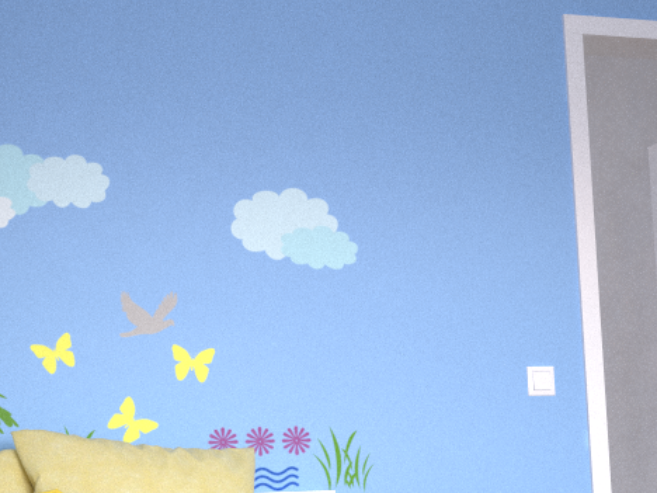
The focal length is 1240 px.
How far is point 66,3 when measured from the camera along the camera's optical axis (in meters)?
3.22

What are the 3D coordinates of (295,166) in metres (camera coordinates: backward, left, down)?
(-3.32, 0.09, -0.21)

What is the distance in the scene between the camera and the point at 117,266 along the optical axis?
3.12 meters

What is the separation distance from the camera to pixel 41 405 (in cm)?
298

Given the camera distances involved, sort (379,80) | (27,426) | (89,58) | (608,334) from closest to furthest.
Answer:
(27,426), (89,58), (379,80), (608,334)

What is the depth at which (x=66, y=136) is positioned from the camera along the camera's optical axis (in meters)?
3.15

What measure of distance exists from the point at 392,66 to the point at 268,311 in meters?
0.77

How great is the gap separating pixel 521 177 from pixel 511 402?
0.63 metres

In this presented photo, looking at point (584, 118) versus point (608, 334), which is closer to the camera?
point (584, 118)

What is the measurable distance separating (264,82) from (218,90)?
13 centimetres

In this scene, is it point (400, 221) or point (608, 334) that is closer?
point (400, 221)

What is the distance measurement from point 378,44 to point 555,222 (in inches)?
27.2

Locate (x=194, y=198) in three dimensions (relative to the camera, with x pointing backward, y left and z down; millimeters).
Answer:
(-3217, 345, -121)

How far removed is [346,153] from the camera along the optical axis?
11.1ft

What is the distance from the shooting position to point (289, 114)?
335cm

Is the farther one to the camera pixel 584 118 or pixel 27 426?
pixel 584 118

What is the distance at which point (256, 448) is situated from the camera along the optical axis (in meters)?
3.13

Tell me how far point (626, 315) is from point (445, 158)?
2095 mm

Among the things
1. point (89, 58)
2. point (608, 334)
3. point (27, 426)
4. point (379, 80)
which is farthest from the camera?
point (608, 334)

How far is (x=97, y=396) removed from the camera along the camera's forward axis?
3.03 metres

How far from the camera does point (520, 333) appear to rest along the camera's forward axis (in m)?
3.42

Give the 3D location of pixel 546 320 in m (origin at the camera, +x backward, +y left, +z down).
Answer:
(-3.45, -0.60, 0.21)

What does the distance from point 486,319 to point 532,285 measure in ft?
0.56
